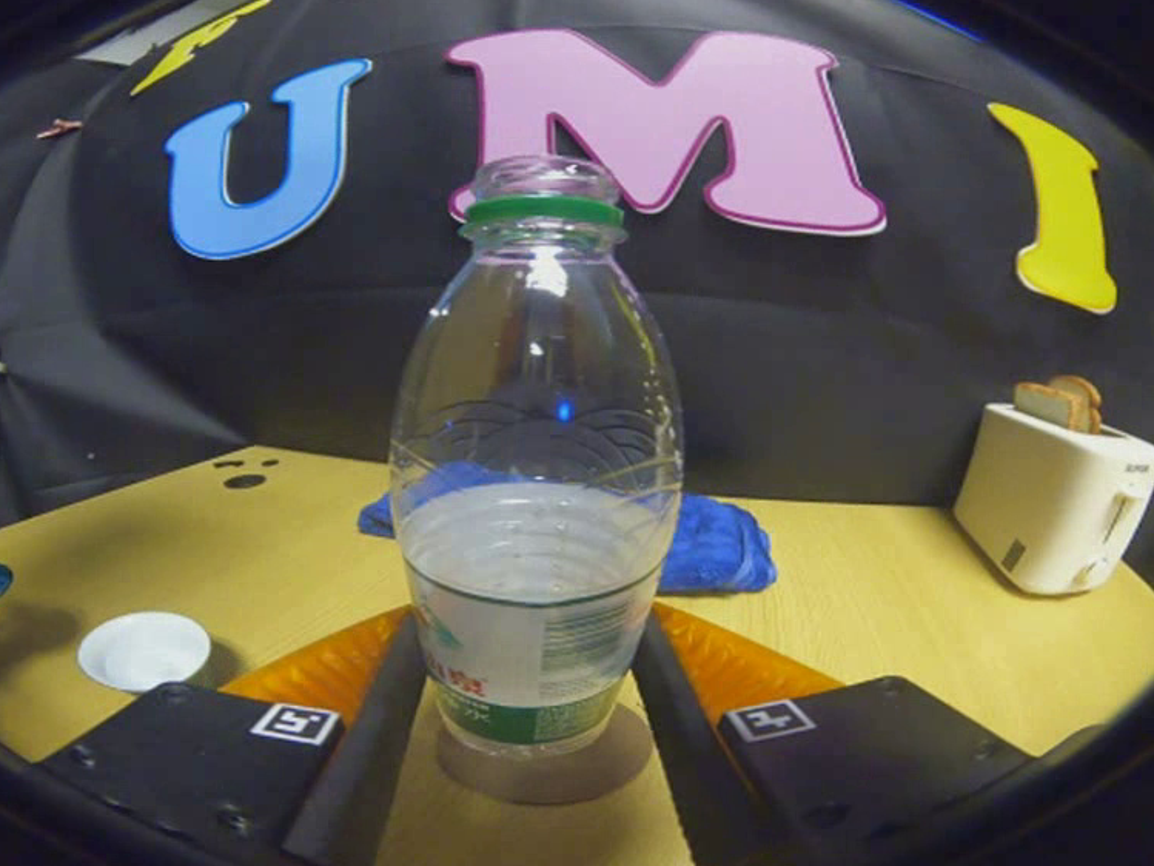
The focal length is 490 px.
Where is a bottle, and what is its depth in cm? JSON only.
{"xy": [535, 447], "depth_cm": 9.0}
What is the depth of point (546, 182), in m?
0.09
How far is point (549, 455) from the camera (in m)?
0.09
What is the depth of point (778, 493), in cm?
48.6
